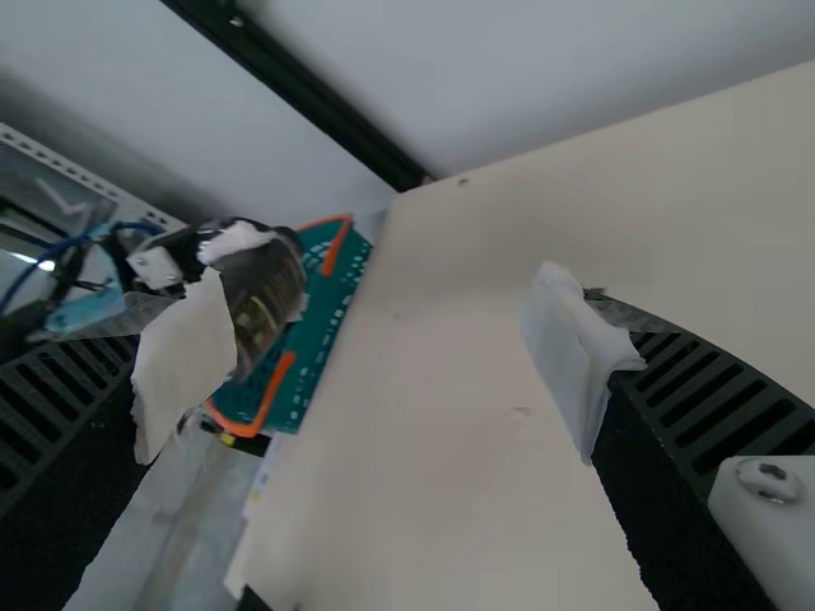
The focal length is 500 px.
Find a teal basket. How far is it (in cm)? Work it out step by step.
Location: (270, 401)
Edge pixels: (242, 436), (353, 229)
Size in the image = √((353 − 242)² + (436 − 229)²) = 235 px
Physical size ≈ 35.9 cm
Depth = focal length × physical size ÷ size in the image = 500 × 35.9 ÷ 235 = 76.4 cm
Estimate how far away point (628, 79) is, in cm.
53.5
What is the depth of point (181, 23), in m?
0.699
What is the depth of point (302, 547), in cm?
59.4
